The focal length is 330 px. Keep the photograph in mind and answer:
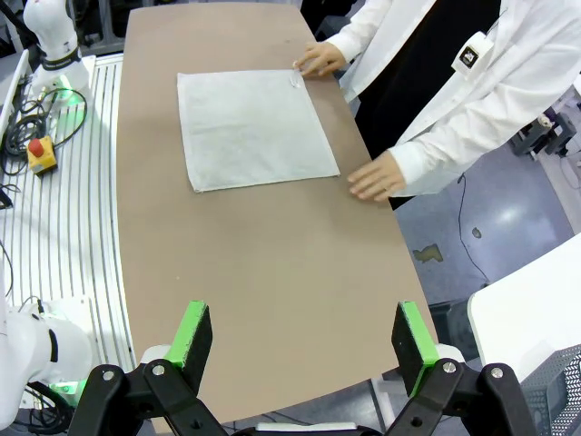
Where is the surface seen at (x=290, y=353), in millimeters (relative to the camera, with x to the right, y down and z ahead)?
(-3, 233, 566)

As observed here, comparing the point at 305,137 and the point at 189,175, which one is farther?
the point at 305,137

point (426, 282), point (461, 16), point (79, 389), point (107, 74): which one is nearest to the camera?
point (461, 16)

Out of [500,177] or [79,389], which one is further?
[500,177]

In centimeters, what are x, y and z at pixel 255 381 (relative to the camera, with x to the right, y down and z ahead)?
(-6.3, 27.6, 53.1)

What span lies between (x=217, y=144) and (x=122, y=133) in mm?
227

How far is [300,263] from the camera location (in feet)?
2.105

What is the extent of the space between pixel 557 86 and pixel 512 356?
0.663m

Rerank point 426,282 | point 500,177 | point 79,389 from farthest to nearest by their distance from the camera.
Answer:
point 500,177 → point 426,282 → point 79,389

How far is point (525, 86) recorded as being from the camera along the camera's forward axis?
47.3 centimetres

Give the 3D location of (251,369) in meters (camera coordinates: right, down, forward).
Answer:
(-0.070, 0.254, 0.539)

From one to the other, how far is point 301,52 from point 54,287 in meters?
0.940

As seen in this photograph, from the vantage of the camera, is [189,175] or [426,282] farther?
[426,282]

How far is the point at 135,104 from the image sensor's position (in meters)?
0.698

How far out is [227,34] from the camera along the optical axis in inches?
34.30

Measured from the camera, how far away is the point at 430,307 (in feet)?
4.328

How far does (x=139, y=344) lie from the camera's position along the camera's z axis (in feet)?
1.666

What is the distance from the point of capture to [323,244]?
67.0 cm

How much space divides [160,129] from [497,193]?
2439 millimetres

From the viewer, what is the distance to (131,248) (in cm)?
57.1

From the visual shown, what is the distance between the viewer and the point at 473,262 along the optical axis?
1876mm

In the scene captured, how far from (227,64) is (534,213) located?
105.69 inches

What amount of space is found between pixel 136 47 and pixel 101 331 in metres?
0.760
